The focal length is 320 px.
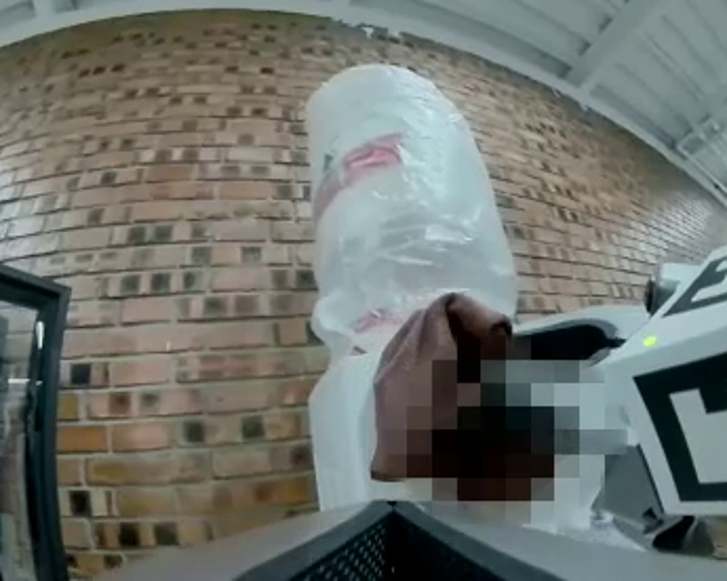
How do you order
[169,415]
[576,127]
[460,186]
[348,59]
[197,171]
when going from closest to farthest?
[460,186]
[169,415]
[197,171]
[348,59]
[576,127]

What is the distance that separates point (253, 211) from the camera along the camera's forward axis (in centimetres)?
72.5

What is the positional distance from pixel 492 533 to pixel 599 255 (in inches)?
50.81

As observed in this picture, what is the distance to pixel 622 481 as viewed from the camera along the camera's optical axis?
0.08 meters

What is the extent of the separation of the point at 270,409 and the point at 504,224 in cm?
82.8

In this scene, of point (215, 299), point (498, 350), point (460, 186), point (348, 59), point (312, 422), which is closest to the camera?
point (498, 350)

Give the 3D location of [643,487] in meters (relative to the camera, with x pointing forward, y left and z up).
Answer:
(0.073, -0.098, -0.065)

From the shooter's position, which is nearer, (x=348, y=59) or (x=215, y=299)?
(x=215, y=299)

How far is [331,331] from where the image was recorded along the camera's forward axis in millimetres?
295

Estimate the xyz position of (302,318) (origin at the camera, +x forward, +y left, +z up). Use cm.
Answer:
(64.4, 12.5, -5.6)

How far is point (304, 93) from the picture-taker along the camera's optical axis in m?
0.95

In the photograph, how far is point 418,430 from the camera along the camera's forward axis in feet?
0.51

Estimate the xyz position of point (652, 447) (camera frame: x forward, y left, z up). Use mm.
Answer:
(65, -86, -43)

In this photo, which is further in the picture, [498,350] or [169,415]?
[169,415]

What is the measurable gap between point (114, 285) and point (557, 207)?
4.390ft

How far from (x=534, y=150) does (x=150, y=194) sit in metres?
1.33

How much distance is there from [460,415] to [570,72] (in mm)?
2754

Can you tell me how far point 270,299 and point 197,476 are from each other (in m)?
0.37

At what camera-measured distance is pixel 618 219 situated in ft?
3.90

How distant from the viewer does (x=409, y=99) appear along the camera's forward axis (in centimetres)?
40.5

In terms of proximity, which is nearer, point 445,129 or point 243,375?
point 445,129

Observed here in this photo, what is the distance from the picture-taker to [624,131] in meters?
1.79

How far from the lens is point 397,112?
1.284ft
